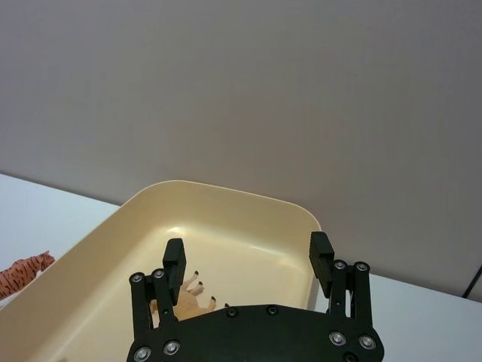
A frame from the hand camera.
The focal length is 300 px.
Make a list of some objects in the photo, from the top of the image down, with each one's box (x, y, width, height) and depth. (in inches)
1. beige plastic bin: [0, 181, 320, 181]; 16.4 in
2. orange tiger figurine: [0, 250, 55, 50]; 13.3 in
3. orange tiger figurine: [151, 271, 65, 53]; 13.7 in

